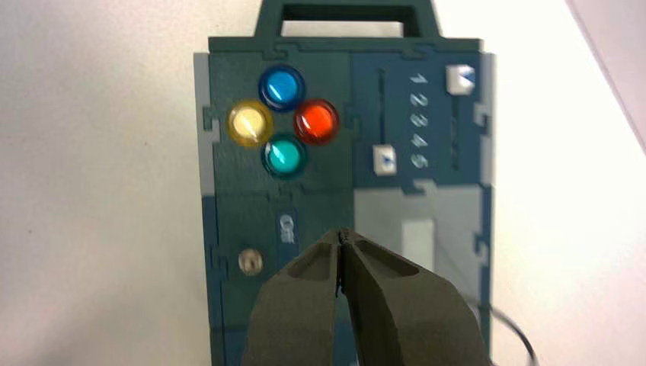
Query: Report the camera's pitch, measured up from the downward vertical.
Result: 7°
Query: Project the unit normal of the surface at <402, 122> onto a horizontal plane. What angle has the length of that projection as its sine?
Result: 1°
